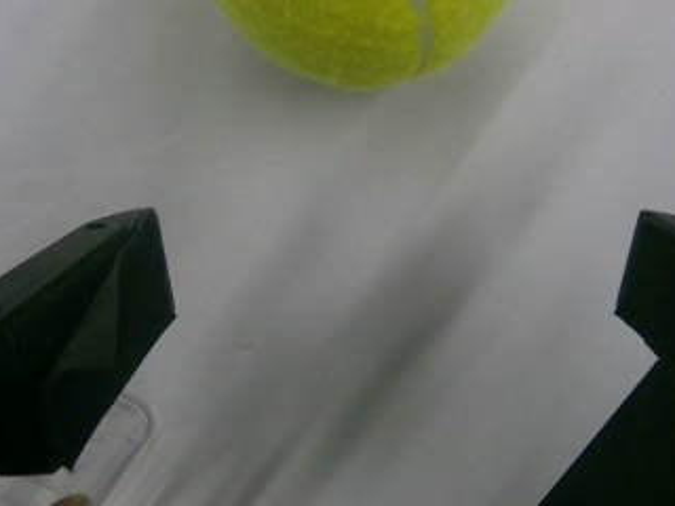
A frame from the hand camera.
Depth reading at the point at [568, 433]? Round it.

approximately 15cm

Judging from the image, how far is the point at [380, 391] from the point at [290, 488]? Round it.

approximately 4cm

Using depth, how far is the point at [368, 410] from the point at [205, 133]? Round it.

approximately 10cm

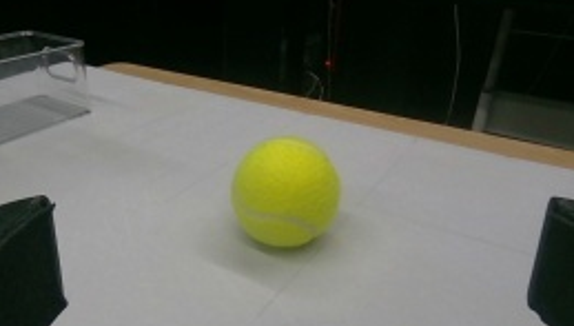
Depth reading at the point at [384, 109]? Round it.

approximately 184cm

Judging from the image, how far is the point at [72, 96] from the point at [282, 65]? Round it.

approximately 122cm

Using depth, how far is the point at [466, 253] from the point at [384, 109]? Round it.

approximately 158cm

